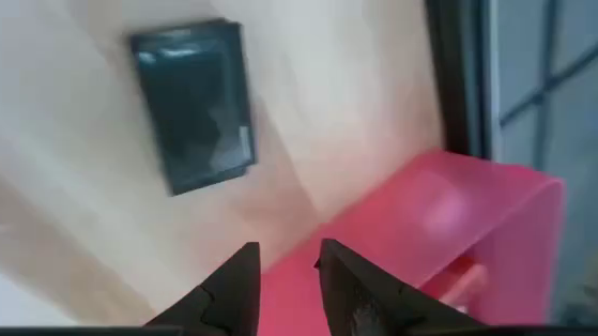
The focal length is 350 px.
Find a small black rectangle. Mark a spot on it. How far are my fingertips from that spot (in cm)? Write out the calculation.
Where the fingertips would meet: pixel (293, 256), depth ≈ 11.0 cm
Small black rectangle: pixel (188, 55), depth ≈ 12.3 cm
Ahead = object depth − fingertip depth = 12.3 − 11.0 = 1.3 cm
Right of the fingertips ≈ -3.6 cm
Down from the fingertips ≈ -6.9 cm
Total distance = √(ahead² + right² + down²) = √(1.3² + (-3.6)² + (-6.9)²) = 7.9 cm
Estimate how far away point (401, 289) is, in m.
0.071
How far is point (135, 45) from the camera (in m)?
0.118
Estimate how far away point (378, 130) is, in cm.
19.4
